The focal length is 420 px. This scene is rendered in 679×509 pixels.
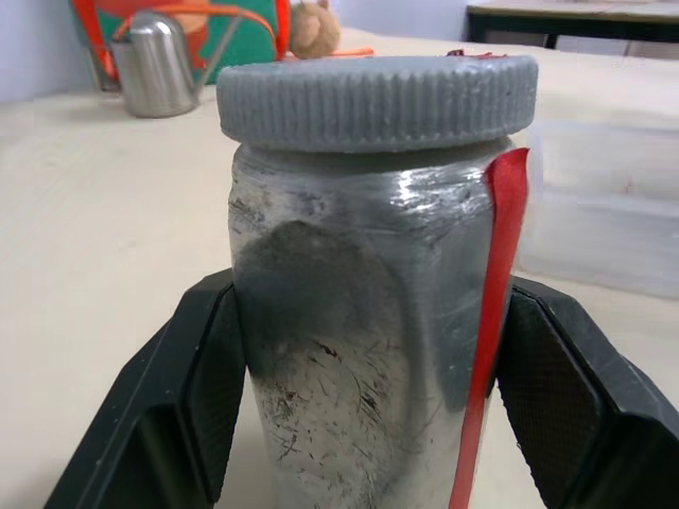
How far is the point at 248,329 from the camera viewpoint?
0.081 meters

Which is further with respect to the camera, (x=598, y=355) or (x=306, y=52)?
(x=306, y=52)

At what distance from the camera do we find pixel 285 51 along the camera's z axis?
603mm

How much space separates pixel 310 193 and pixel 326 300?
17 mm

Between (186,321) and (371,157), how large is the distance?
43 mm

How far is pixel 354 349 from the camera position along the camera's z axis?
69 mm

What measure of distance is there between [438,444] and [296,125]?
6.2 cm

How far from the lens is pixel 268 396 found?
8.6cm

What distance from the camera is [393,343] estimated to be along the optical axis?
66mm

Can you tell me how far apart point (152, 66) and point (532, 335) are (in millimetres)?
487

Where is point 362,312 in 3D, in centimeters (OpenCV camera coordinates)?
(0.3, 0.9, 6.5)

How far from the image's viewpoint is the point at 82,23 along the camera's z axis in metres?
0.451

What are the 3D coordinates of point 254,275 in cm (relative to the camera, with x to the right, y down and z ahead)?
(-1.5, 0.3, 7.4)

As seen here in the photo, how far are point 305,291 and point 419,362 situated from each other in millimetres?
22

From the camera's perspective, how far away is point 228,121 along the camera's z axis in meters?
0.068

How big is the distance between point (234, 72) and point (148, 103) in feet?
1.512

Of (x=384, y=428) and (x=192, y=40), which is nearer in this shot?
(x=384, y=428)

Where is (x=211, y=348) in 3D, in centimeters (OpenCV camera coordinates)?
(-2.2, 1.5, 7.0)

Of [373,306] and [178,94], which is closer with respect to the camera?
[373,306]

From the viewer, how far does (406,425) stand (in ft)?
0.241

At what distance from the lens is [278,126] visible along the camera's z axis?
6.2 centimetres
